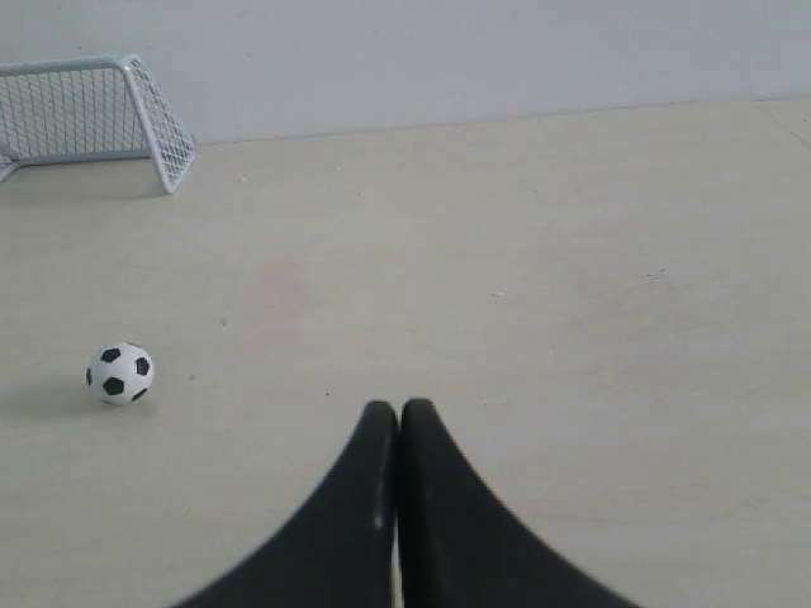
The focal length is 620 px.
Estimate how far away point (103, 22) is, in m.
0.59
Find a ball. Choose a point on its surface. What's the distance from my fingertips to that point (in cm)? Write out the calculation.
Where the fingertips would meet: pixel (401, 444), depth ≈ 12.0 cm
Ball: pixel (118, 373), depth ≈ 35.2 cm
Ahead = object depth - fingertip depth = 35.2 - 12.0 = 23.2 cm
Right of the fingertips ≈ -15.9 cm
Down from the fingertips ≈ 2.1 cm
Distance = √(ahead² + right² + down²) = √(23.2² + (-15.9)² + 2.1²) = 28.2 cm
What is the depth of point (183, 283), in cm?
47.1
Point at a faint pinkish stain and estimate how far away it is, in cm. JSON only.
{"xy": [281, 285], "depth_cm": 45.8}
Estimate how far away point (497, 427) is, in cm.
33.7
